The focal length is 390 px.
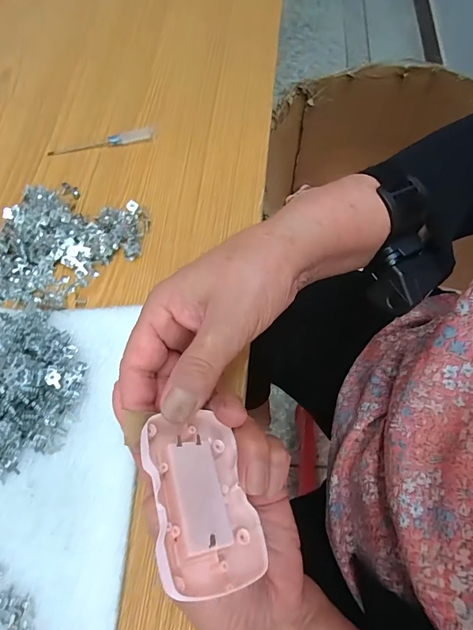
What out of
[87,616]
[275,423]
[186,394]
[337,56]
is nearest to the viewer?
[186,394]

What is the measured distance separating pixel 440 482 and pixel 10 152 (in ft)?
1.700

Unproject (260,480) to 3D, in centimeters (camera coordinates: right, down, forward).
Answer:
(1.3, 8.8, 20.7)

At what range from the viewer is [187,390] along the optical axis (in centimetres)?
19.8

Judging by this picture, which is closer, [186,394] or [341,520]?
[186,394]

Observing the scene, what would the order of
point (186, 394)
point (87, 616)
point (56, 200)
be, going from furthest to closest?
point (56, 200)
point (87, 616)
point (186, 394)

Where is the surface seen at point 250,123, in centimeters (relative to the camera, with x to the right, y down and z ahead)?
(1.5, -20.7, 41.9)

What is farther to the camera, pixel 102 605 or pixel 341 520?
pixel 341 520

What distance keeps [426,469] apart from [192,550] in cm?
17.5

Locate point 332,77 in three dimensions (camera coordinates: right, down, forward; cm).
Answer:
(21.9, -54.3, 88.8)

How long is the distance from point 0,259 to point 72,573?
10.89 inches

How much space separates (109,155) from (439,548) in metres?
0.463

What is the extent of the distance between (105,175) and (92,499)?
31.7cm

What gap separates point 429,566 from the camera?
252mm

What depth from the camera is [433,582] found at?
248mm

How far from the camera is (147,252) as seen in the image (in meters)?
0.374

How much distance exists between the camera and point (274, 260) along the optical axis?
0.215 m

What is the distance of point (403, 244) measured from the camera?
0.273 metres

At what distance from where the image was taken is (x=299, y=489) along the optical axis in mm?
972

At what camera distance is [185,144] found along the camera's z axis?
41.6cm

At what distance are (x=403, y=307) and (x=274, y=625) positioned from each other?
20.3cm

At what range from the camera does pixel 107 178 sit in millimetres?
416

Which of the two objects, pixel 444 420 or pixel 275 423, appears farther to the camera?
pixel 275 423
